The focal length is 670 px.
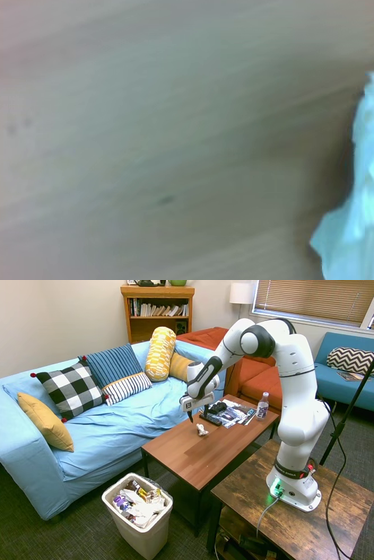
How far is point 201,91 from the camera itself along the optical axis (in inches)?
9.54

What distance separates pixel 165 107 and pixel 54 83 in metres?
0.039

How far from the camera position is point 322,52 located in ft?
0.802

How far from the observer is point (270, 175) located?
245mm

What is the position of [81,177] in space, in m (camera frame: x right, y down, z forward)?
(-0.037, 0.013, 0.241)

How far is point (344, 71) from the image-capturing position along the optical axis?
0.804 feet

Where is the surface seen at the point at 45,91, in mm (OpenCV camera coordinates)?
(-49, -17, 239)

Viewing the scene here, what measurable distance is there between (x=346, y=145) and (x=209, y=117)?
0.052 m

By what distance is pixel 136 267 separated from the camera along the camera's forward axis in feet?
0.796

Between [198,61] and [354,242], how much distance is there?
0.083 metres

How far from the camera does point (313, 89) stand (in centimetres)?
24.5

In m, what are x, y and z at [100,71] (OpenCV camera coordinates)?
(-0.030, -0.024, 0.240)

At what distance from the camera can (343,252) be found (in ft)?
0.742

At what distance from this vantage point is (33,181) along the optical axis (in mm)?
240

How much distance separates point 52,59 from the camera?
0.239 m

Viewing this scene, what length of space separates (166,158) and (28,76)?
55 mm

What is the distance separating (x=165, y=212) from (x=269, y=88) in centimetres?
5.8

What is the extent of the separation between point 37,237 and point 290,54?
11.0 centimetres
